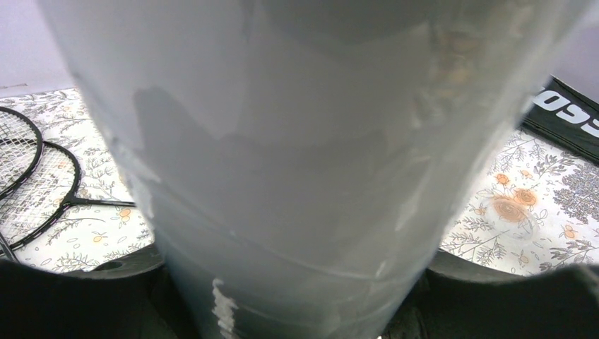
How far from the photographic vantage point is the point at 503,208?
42.7 centimetres

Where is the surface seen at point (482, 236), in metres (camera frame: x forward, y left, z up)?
(0.396, -0.238, -0.084)

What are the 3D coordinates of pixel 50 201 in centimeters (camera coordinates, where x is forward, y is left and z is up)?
(39.4, 32.9, -3.8)

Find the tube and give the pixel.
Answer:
[297, 162]

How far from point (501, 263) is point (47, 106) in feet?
2.406

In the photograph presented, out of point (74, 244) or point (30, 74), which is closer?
point (74, 244)

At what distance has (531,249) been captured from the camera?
1.274 ft

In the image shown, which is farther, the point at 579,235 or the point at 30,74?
the point at 30,74

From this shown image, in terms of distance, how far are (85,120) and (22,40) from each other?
15.8 cm

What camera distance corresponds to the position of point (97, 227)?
375 mm

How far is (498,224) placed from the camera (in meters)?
0.409

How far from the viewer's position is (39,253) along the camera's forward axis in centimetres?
35.0

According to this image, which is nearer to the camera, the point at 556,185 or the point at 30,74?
the point at 556,185

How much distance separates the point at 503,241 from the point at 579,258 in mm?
93

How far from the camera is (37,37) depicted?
0.488m

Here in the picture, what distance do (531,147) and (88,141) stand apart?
724mm

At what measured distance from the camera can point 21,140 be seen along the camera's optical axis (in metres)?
0.454

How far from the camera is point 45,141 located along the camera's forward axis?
1.494 feet
